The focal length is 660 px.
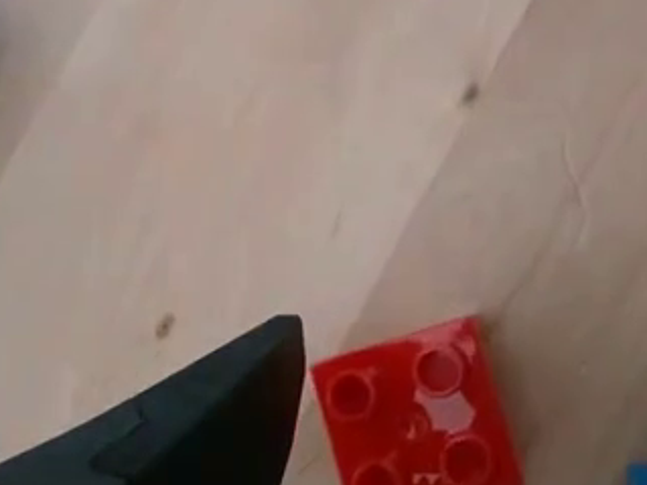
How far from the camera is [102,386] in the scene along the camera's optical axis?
159mm

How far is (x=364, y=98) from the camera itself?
0.15 meters

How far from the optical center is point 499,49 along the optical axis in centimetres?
13.8

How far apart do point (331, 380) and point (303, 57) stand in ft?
0.24

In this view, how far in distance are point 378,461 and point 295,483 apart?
3.3 centimetres

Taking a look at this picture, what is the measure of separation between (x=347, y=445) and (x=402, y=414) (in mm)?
12

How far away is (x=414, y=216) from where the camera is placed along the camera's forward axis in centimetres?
14.1

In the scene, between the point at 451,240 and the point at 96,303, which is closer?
the point at 451,240

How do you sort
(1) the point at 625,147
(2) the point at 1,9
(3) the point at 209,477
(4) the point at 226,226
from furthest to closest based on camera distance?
(2) the point at 1,9, (4) the point at 226,226, (1) the point at 625,147, (3) the point at 209,477

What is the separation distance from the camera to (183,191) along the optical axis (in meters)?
0.16

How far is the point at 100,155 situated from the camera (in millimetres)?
165

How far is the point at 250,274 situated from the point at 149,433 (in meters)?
0.08

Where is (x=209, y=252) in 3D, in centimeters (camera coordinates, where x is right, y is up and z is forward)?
(-2.5, -0.2, 15.4)

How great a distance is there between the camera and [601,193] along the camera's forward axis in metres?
0.13

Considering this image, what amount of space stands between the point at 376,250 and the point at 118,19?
0.280 feet

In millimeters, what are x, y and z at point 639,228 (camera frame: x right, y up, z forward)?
(65, 3, 126)

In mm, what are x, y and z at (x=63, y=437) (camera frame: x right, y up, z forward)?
(-26, -20, 72)

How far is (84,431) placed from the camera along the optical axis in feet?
0.24

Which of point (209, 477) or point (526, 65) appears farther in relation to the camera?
point (526, 65)

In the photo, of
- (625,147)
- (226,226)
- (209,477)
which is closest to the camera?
(209,477)

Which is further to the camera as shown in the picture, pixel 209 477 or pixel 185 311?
pixel 185 311

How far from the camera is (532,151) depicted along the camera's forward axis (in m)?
0.13

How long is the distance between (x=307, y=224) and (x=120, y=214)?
4.5 centimetres
